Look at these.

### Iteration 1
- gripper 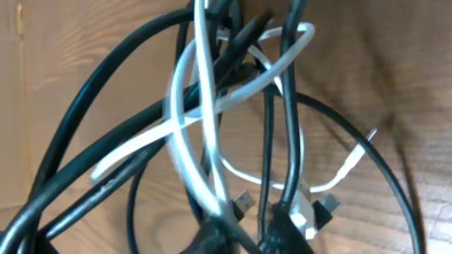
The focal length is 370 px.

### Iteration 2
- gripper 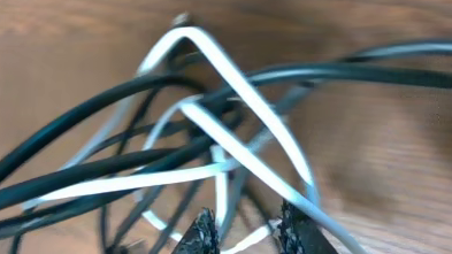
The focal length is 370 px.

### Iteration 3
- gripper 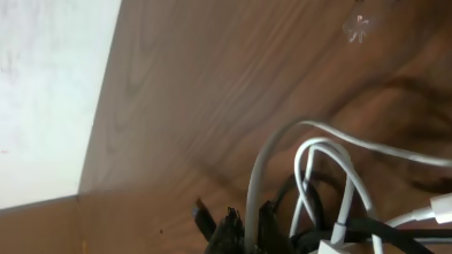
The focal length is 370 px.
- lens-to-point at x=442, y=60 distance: 6 in
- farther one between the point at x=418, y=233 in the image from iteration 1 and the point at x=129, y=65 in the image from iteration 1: the point at x=129, y=65 in the image from iteration 1
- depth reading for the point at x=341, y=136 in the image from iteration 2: 8 in
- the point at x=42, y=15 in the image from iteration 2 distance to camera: 17 in
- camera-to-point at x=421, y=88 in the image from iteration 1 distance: 7 in
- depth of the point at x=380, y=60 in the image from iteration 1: 8 in
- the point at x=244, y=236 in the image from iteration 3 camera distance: 3 in
